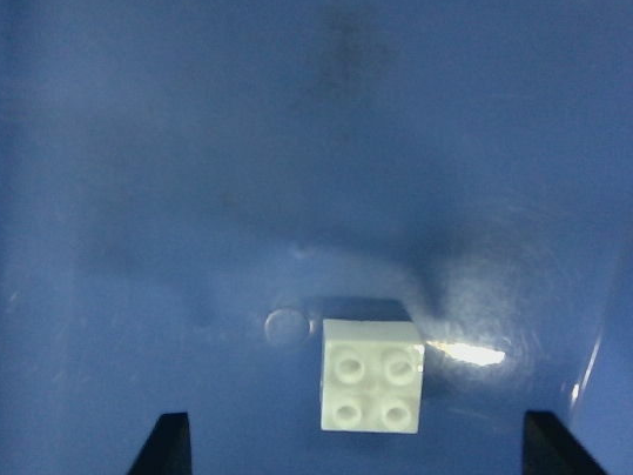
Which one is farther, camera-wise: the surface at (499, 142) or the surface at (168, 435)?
When the surface at (499, 142) and the surface at (168, 435) are compared by camera distance, the farther is the surface at (499, 142).
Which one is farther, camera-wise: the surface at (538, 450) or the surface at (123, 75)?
When the surface at (538, 450) and the surface at (123, 75) are compared by camera distance, the farther is the surface at (123, 75).
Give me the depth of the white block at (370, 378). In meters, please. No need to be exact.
Relative to the camera, the white block at (370, 378) sits at a depth of 0.17 m.
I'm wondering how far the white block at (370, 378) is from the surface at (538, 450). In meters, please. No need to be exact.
A string stretched from the surface at (538, 450) to the white block at (370, 378) would measure 0.05 m.
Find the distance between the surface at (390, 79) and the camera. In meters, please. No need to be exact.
The distance between the lens and the surface at (390, 79) is 0.17 m.
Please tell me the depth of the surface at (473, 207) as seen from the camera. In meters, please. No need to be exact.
The surface at (473, 207) sits 0.18 m from the camera.
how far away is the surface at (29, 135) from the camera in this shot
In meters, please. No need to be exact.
The surface at (29, 135) appears at a camera distance of 0.18 m.
